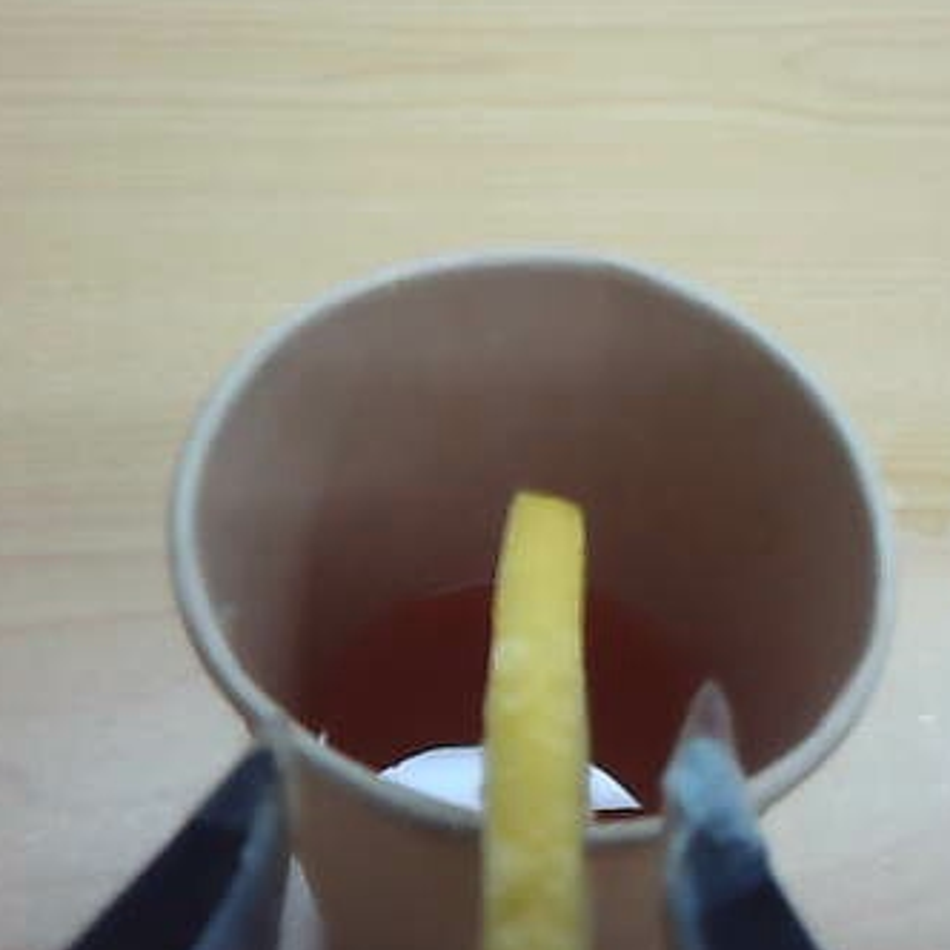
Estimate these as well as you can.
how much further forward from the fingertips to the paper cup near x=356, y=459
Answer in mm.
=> roughly 70mm
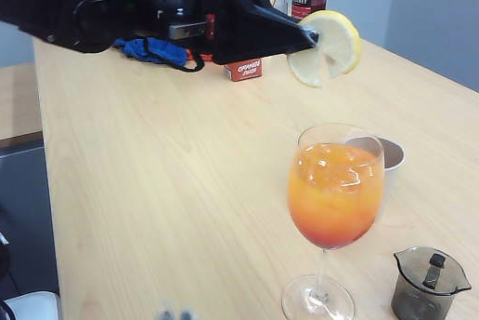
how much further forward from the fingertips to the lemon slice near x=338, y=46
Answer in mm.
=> roughly 259mm
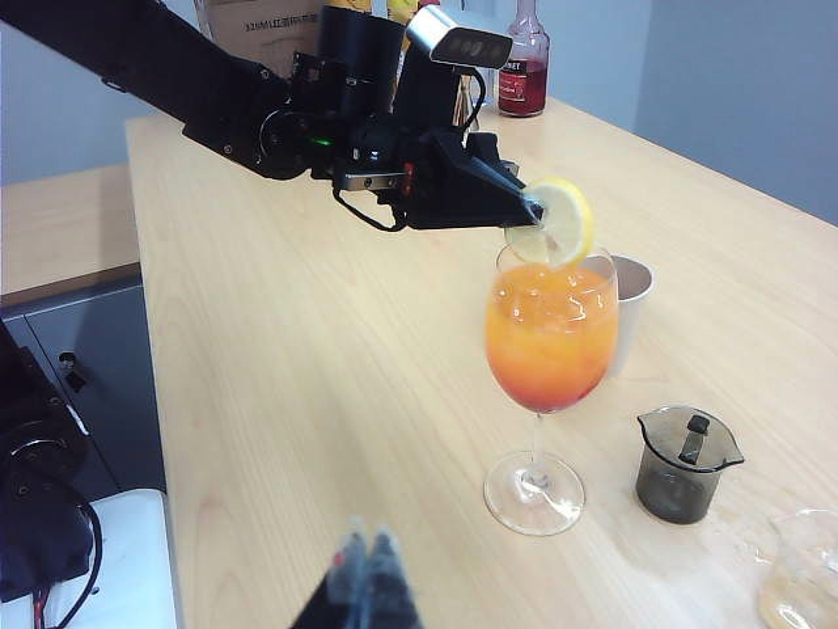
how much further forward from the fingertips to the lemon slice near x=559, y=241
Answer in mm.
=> roughly 246mm
